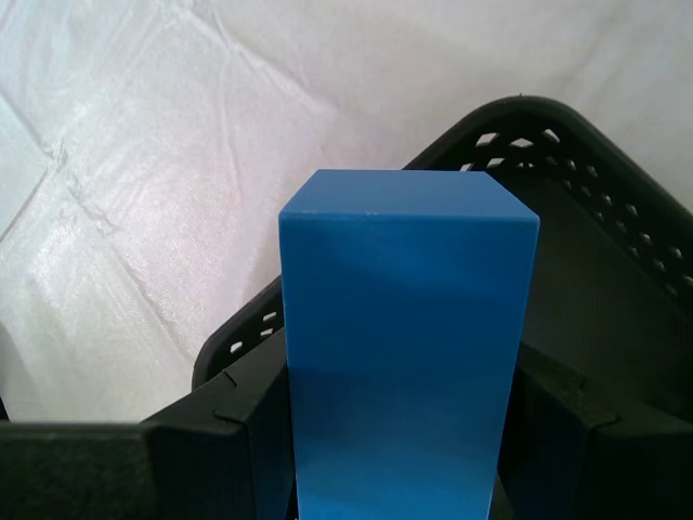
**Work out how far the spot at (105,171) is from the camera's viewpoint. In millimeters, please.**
approximately 328 mm

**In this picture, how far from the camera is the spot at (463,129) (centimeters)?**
approximately 14.9 cm

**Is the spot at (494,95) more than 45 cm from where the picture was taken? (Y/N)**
N

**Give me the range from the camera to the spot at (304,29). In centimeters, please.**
approximately 26.0 cm

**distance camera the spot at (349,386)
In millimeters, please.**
approximately 78 mm

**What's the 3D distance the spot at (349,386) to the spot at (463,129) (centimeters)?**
approximately 10.8 cm

